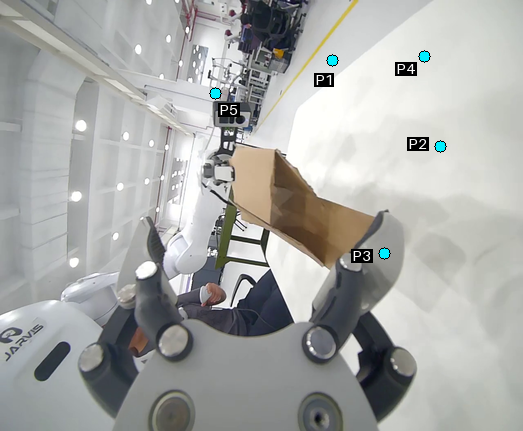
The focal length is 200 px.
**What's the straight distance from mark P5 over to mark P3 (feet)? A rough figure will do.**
20 feet

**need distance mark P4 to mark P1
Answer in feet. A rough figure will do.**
8 feet

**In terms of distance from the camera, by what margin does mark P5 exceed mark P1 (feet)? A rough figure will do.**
11 feet

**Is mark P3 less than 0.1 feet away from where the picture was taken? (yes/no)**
no

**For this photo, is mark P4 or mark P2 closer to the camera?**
mark P2

